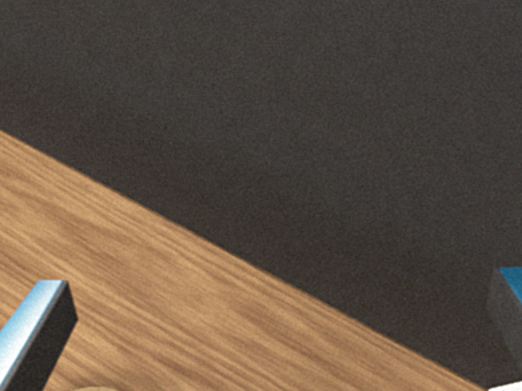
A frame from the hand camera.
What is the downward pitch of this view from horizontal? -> About 64 deg.
